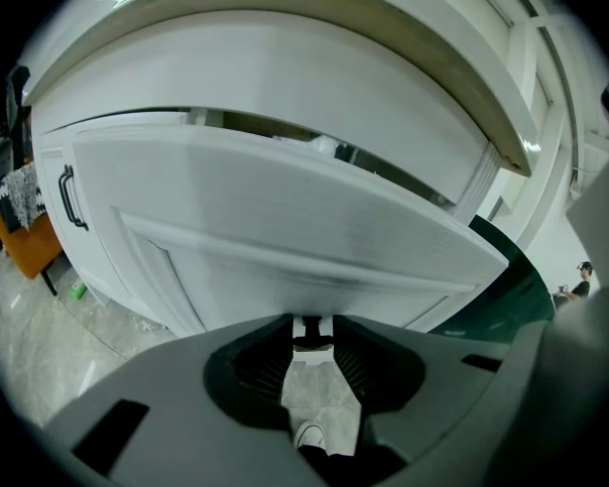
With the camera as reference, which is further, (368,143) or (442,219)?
(368,143)

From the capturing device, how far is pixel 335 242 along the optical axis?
0.07 meters

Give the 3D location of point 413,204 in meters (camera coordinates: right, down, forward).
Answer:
(0.053, -0.019, 0.063)

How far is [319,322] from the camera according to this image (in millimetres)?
101

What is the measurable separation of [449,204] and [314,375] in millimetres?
617

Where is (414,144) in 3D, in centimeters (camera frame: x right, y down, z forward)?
(9.5, -8.6, 9.9)

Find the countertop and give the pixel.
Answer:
(332, 7)

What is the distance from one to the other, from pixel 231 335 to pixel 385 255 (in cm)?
8.9

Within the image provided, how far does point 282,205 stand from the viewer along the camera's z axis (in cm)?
6.2

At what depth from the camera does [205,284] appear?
0.09 m

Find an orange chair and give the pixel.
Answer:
(22,241)

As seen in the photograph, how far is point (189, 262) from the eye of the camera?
0.08 m

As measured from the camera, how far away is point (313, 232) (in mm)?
69

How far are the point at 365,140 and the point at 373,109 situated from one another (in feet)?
0.08

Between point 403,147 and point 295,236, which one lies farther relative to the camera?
point 403,147

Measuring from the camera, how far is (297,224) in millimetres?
67

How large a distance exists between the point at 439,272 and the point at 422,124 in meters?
0.12

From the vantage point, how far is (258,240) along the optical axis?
7.0 cm

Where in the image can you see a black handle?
[67,198]
